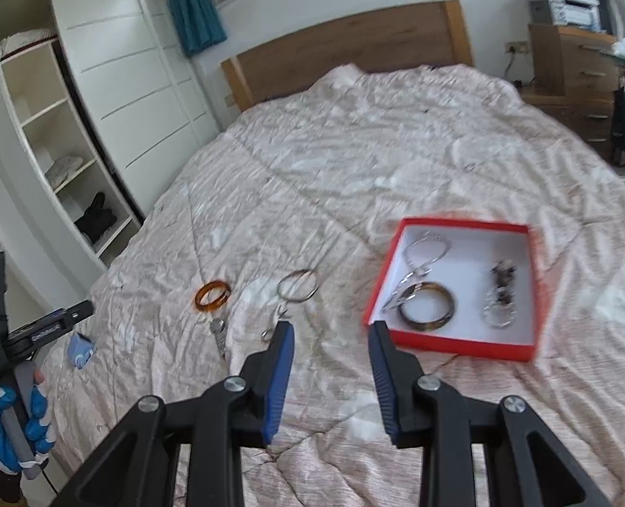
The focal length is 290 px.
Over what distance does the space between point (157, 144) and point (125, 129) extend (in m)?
0.245

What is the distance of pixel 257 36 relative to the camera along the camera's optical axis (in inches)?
59.32

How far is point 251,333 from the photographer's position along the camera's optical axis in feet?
1.373

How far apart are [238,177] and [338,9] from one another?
133.1 cm

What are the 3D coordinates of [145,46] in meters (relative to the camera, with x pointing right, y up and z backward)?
(-1.047, 1.247, -1.223)

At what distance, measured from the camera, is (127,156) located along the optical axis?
1227mm

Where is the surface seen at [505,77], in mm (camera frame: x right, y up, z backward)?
(1202, 1127, -1298)

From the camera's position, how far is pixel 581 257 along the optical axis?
28.3cm

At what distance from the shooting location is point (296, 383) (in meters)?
0.335

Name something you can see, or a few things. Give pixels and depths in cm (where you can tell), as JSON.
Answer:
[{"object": "wooden dresser", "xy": [569, 61]}, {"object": "amber bangle", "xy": [213, 296]}, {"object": "dark bangle", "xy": [427, 306]}, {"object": "thin silver hoop", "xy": [297, 285]}, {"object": "red jewelry box", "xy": [459, 289], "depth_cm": 35.4}]

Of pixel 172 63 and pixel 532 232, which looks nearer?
pixel 532 232

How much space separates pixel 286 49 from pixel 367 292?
1.755 metres

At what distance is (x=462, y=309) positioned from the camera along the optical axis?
0.333 m

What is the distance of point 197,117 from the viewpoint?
5.805 ft

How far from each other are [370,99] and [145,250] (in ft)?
3.473

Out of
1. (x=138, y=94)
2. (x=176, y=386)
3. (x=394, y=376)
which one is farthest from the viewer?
(x=138, y=94)

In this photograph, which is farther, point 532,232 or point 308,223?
point 308,223

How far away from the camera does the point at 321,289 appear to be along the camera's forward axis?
0.435m
